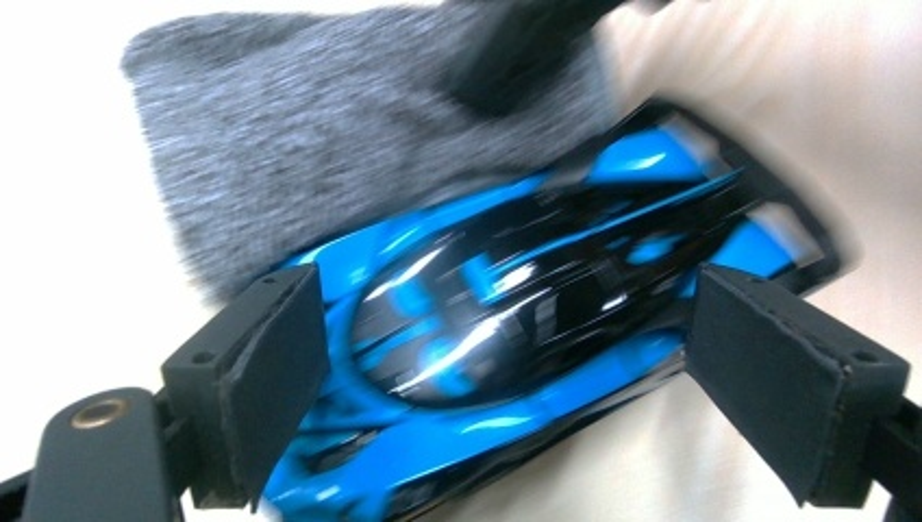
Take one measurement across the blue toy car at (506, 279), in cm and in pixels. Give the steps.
Actual span ≈ 6.0 cm
Endpoints: (468, 199), (577, 426)
Span in pixels = √((577 − 468)² + (426 − 199)²) = 252 px
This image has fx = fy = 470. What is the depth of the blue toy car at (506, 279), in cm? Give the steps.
Distance from the camera = focal length × actual span / span in pixels = 470 × 6.0 / 252 = 11.2 cm
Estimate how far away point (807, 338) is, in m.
0.07
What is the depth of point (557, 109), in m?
0.15
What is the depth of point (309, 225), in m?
0.13
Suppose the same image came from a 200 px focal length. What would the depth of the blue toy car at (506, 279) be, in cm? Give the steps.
Distance from the camera = focal length × actual span / span in pixels = 200 × 6.0 / 252 = 4.8 cm
